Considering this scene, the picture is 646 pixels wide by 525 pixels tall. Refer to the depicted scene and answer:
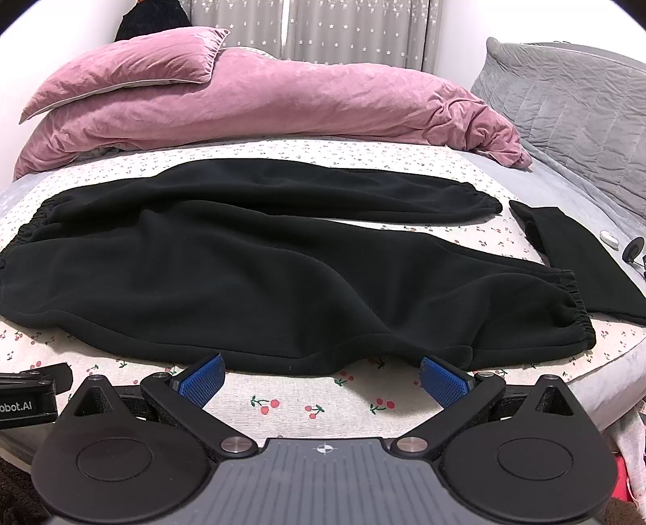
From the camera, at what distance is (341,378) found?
0.660 feet

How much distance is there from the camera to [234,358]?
20.1cm

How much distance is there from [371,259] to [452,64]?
7.854ft

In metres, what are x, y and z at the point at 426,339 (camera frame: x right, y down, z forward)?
(0.080, 0.042, 0.225)

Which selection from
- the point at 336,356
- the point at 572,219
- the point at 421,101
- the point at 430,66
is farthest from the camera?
the point at 430,66

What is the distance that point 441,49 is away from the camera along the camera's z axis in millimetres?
1780

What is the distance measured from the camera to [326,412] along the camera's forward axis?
179 mm

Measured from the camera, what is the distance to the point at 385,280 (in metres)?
0.271

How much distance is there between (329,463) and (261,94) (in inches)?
31.20

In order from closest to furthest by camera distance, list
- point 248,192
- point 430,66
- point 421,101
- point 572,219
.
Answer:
1. point 248,192
2. point 572,219
3. point 421,101
4. point 430,66

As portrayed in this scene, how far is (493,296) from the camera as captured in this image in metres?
0.240

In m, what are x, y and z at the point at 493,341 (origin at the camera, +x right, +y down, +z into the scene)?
(0.144, 0.047, 0.227)

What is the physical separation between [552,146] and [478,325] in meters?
1.124

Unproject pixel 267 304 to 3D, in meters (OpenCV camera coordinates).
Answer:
(-0.048, 0.016, 0.251)

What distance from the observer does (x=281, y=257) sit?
0.906ft

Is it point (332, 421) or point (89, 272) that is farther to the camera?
point (89, 272)

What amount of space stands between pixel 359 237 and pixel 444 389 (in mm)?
212

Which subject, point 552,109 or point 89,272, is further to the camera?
point 552,109

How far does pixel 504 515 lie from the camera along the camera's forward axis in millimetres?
32

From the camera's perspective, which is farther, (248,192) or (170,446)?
(248,192)

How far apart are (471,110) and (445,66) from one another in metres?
1.674

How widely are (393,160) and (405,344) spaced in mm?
529

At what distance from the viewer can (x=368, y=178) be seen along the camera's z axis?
0.460 metres
